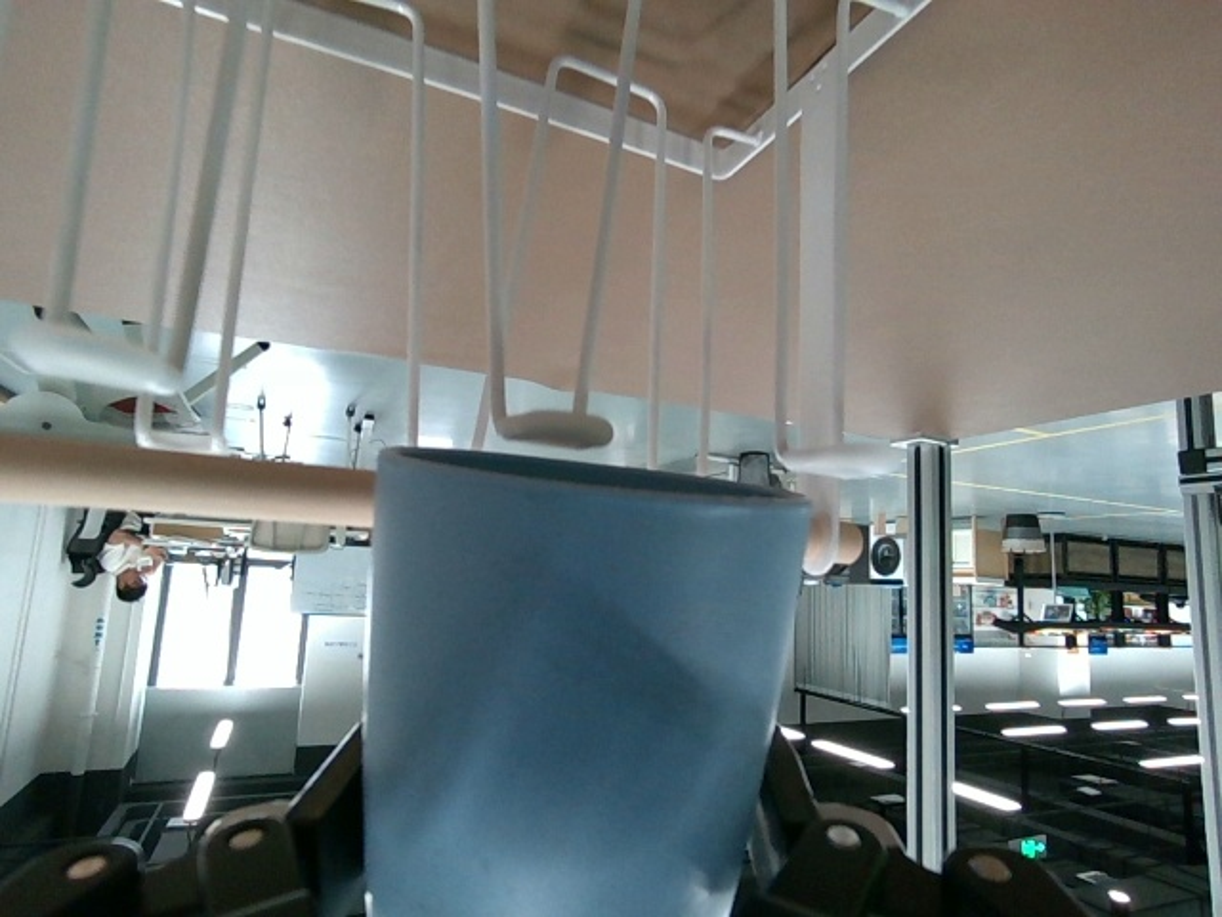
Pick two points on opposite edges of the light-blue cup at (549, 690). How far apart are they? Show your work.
True size ≈ 6.4 cm
Opposite edges: (365, 680), (777, 704)
Apparent size = √((777 - 365)² + (704 - 680)²) = 413 px
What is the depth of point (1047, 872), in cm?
10.0
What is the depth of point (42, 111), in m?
0.30
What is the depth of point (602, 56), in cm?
25.6
